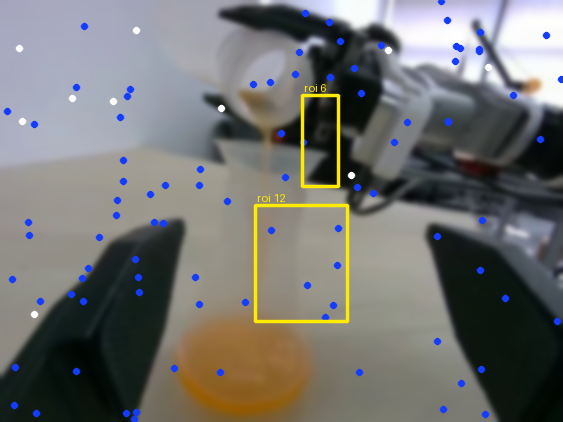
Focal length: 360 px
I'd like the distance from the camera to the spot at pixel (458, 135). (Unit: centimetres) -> About 27.1 cm
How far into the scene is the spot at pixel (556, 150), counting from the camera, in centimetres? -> About 27.8 cm
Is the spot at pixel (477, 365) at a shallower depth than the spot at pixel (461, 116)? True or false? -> True
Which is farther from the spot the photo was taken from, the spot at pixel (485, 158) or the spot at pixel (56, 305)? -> The spot at pixel (485, 158)
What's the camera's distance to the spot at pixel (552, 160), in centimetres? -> About 28.2 cm
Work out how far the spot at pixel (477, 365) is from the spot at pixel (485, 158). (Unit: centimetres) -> About 26.2 cm
